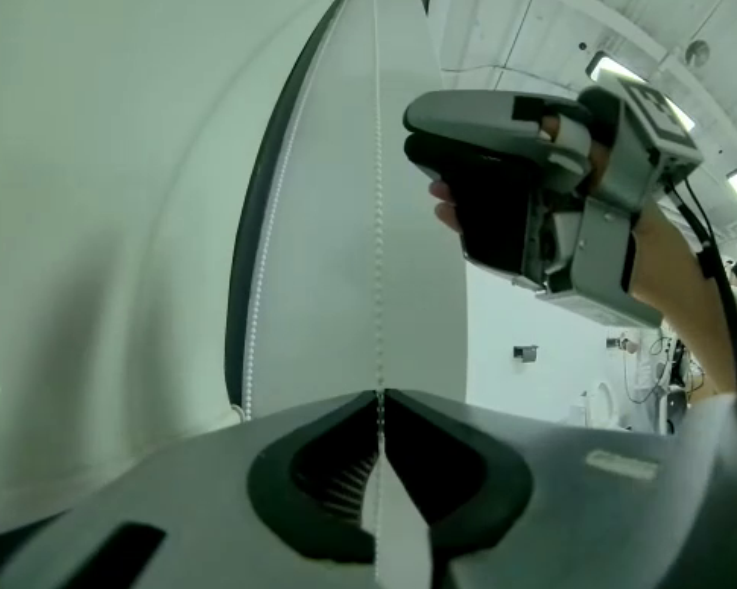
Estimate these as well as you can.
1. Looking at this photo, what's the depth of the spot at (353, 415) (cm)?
9.0 cm
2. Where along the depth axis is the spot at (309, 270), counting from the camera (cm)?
23.0 cm
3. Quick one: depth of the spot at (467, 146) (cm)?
11.1 cm
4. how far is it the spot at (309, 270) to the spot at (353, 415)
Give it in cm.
16.8 cm
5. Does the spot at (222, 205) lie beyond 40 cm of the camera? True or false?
False
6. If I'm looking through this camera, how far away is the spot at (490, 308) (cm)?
165.9 cm
